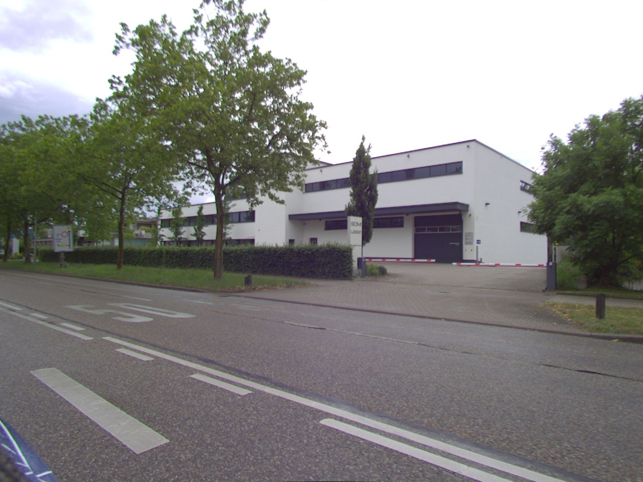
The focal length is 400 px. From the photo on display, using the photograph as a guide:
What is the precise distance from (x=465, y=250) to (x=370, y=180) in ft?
37.0

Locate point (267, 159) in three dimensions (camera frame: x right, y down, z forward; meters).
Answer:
(-2.22, -3.26, 16.54)

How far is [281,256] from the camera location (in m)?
22.5

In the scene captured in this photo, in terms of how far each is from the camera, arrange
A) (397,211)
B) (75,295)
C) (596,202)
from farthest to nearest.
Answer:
1. (397,211)
2. (75,295)
3. (596,202)

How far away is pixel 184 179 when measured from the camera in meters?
21.6

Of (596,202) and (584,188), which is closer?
(596,202)

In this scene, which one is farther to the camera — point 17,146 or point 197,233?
point 197,233

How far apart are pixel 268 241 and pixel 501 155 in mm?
23479

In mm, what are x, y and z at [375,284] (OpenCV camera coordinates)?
(2446, 1897, 18101)

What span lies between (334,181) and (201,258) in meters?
16.5

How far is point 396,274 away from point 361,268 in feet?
14.7

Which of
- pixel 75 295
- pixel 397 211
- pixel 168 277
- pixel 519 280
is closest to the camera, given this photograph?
pixel 75 295

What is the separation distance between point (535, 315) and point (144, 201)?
2840 cm

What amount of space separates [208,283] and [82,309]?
768 cm

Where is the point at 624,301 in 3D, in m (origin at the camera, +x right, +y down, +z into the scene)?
(9.08, 1.76, 11.84)

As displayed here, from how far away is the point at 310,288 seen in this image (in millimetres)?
16766

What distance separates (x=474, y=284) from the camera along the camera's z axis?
17.3 meters

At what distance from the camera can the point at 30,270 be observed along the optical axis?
33366 millimetres

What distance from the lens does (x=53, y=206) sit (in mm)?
36648

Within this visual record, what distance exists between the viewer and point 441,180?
3151 centimetres

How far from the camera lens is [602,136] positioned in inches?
558

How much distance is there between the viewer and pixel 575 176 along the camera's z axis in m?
14.1

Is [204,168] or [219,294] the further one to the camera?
[204,168]
